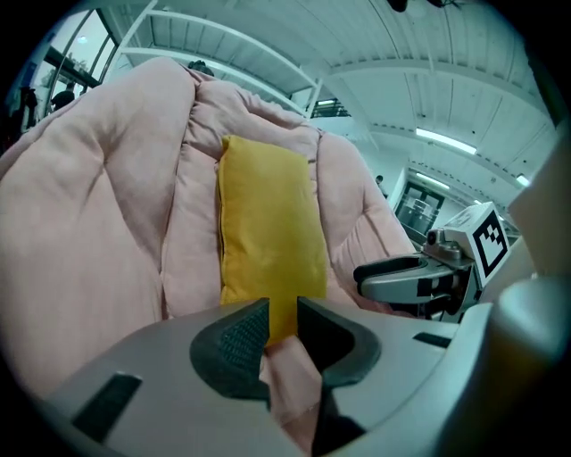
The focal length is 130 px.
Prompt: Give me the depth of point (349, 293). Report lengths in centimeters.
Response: I'd estimate 28.2 cm.

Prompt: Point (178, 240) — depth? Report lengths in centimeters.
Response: Around 17.2 cm.

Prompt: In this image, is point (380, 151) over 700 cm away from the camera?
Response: No

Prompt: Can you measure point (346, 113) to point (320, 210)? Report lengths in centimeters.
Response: I get 459.4 cm.

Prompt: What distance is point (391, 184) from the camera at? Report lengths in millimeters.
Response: The camera is 3418 mm from point (391, 184).

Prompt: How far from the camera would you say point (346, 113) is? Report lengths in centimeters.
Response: About 303.4 cm.

